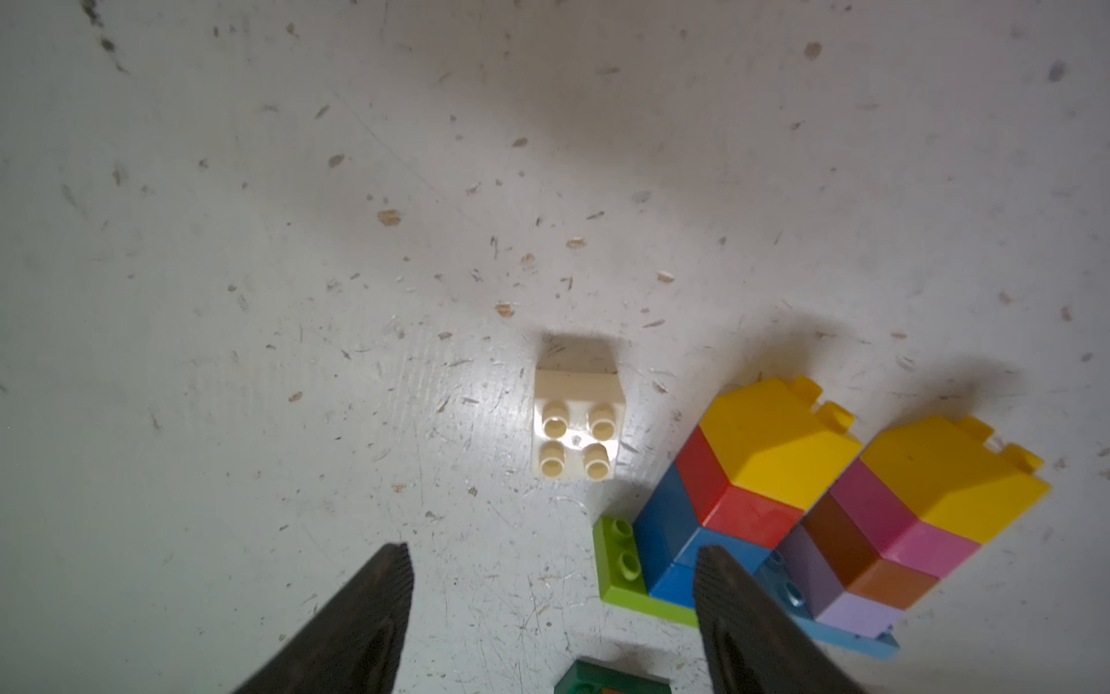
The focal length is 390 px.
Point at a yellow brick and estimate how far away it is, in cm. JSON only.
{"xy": [784, 449], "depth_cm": 12.2}
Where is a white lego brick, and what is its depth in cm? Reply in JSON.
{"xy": [580, 401], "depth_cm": 12.8}
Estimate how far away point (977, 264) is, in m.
0.130
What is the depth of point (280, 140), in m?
0.113
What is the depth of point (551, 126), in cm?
11.2
